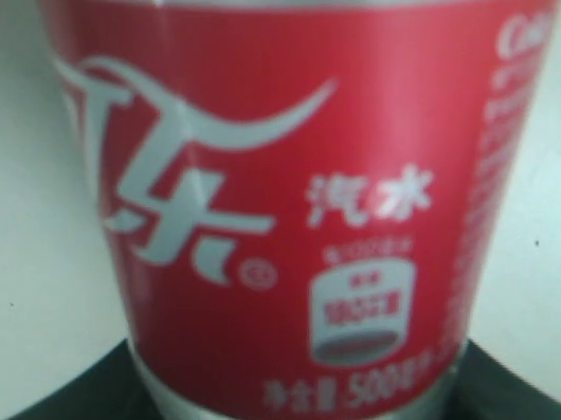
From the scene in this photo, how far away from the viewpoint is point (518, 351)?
159mm

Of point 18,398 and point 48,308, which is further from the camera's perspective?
point 18,398

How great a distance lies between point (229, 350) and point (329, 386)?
14mm

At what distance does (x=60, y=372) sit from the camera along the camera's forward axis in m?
0.172

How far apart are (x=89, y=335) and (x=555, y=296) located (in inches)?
5.24

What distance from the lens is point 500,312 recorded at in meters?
0.149

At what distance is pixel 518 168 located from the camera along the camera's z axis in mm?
117

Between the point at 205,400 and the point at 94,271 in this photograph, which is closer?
the point at 205,400

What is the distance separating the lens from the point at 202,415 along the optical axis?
70mm

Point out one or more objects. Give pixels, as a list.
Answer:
- cola bottle [286,206]

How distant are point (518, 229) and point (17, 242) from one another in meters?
0.126

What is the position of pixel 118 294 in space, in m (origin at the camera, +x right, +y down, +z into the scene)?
(-0.045, 0.023, 0.149)

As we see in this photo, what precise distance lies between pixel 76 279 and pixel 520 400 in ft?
0.378

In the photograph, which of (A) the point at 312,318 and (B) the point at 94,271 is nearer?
(A) the point at 312,318

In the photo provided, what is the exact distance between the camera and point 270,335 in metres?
0.068

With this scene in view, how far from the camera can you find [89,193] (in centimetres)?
12.5

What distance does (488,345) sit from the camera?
0.519 feet

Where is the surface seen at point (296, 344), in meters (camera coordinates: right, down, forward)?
(0.002, 0.017, 0.068)
